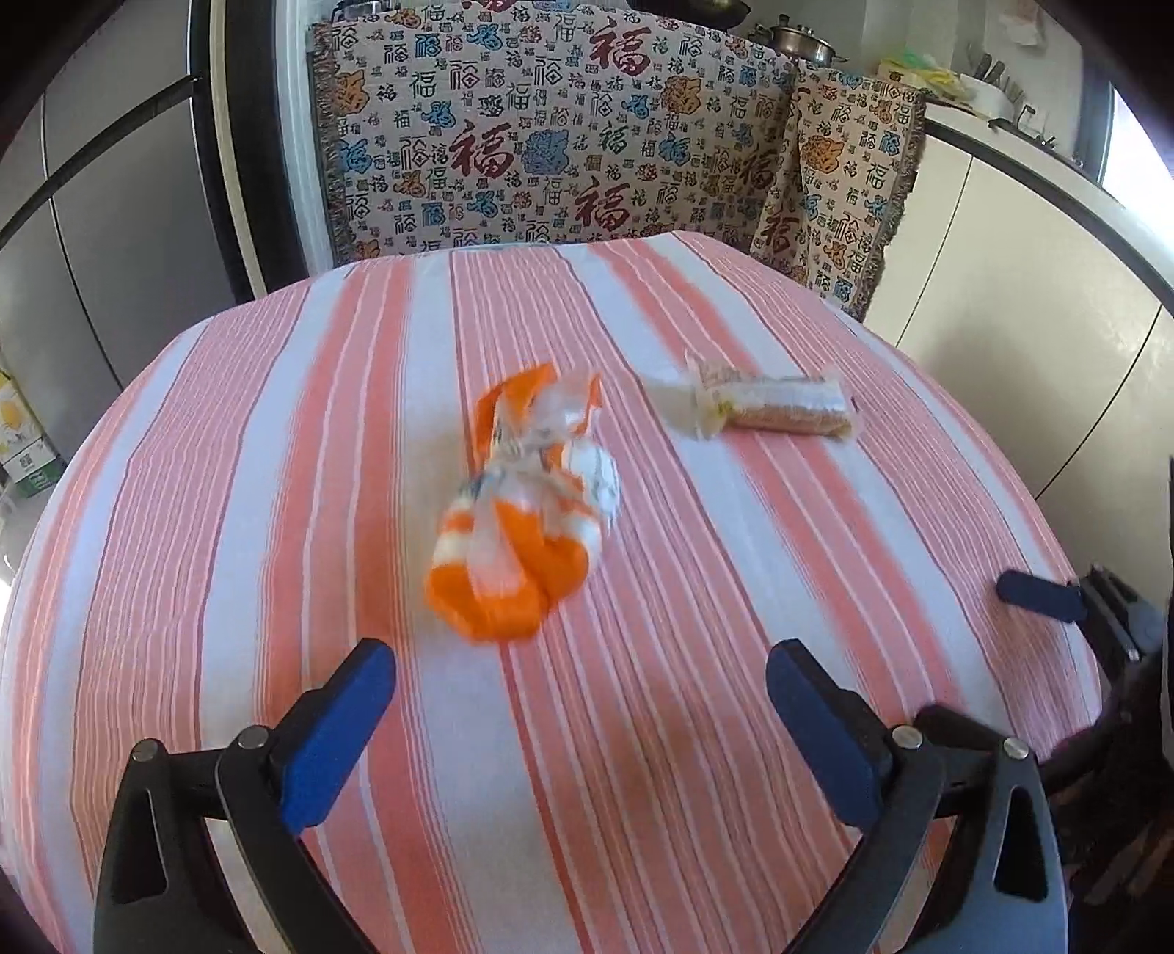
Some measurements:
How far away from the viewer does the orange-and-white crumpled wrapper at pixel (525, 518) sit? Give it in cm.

Close to 11.6 centimetres.

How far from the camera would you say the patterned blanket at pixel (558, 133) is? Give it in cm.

The patterned blanket at pixel (558, 133) sits about 61.8 centimetres away.

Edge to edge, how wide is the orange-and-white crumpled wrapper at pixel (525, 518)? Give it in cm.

Something like 4.1 centimetres.

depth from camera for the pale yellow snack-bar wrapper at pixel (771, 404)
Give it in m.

The depth is 0.188 metres.

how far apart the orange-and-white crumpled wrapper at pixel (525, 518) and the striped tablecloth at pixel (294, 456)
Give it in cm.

Somewhere around 12.5 centimetres.

